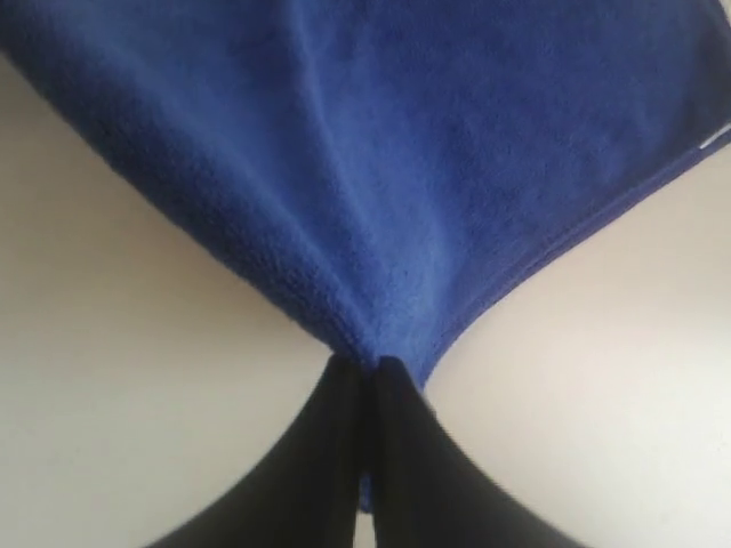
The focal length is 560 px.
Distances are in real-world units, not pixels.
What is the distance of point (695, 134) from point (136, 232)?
254 millimetres

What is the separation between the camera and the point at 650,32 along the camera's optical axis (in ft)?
0.904

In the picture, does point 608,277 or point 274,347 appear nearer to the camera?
point 274,347

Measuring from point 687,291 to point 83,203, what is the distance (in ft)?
0.908

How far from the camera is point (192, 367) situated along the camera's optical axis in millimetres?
212

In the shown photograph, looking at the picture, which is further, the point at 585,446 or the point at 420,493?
the point at 585,446

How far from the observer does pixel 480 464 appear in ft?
0.795

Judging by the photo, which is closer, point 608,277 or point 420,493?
point 420,493

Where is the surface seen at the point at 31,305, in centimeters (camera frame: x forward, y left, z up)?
(19.9, 11.7, -1.9)

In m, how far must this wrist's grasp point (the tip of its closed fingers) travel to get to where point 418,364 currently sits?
0.108

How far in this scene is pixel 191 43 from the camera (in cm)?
21.4

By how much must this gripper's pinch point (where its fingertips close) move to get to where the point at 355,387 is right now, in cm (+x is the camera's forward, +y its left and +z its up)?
(-2.0, 0.1, 0.8)

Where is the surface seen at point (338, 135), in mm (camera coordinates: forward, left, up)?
(223, 10, 46)

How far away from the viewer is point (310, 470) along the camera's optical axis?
74 mm

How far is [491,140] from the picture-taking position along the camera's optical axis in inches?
9.69

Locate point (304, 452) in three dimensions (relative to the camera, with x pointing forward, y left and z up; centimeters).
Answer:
(7.9, 0.8, -2.8)

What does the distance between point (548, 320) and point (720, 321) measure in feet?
0.338

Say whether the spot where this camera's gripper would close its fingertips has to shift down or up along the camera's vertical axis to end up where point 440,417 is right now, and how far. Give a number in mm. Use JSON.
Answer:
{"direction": "down", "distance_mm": 38}

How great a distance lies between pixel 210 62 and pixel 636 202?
8.02 inches

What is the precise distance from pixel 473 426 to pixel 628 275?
107 mm

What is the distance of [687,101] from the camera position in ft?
0.902

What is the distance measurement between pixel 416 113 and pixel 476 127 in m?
0.028

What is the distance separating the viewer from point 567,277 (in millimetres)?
262

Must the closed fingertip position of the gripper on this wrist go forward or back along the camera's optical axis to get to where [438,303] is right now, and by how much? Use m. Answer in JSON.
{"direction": "forward", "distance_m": 0.105}

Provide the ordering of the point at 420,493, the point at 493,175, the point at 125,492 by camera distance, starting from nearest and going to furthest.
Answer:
1. the point at 420,493
2. the point at 125,492
3. the point at 493,175

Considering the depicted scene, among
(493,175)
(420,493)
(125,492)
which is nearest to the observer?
(420,493)

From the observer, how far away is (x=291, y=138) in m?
0.217
